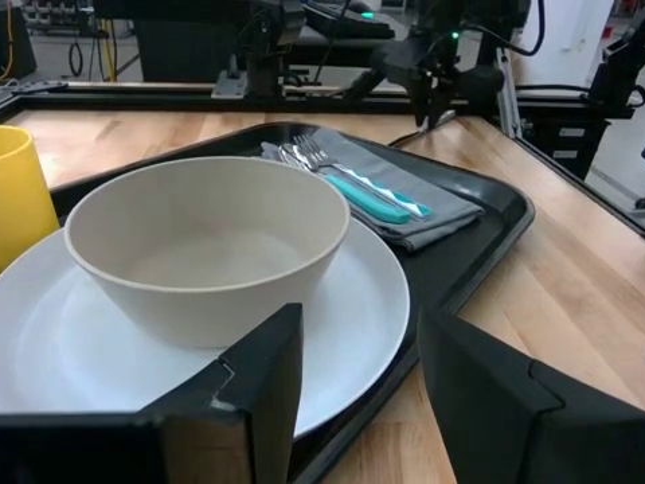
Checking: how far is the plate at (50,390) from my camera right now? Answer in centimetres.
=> about 22.3 cm
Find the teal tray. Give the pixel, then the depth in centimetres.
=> teal tray not visible
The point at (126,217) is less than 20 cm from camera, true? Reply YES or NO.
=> NO
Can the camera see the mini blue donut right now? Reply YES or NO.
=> NO
